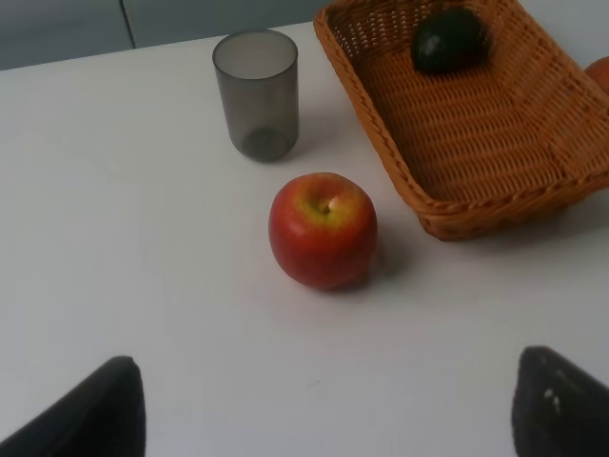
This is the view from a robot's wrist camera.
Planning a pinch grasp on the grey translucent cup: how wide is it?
62 millimetres
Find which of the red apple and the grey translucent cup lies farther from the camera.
The grey translucent cup
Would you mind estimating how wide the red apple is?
74 millimetres
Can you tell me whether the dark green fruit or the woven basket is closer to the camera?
The woven basket
